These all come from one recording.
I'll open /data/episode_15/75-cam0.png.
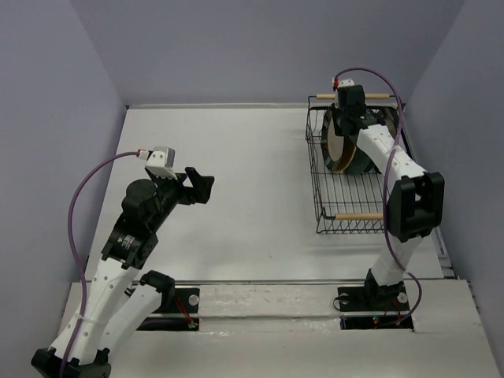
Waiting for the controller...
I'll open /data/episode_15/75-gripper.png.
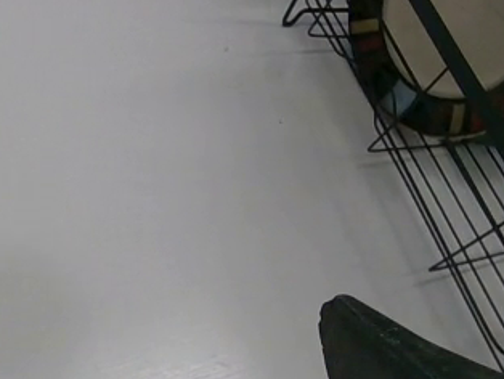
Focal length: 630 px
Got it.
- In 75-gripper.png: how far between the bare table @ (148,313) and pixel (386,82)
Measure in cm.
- Around 33.2 centimetres.
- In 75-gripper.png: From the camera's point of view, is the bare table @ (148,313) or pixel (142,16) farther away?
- The more distant is pixel (142,16).
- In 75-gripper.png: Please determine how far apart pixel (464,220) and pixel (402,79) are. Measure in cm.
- ~14.4 centimetres
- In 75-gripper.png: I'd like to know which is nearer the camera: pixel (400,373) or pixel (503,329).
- Closer: pixel (400,373)
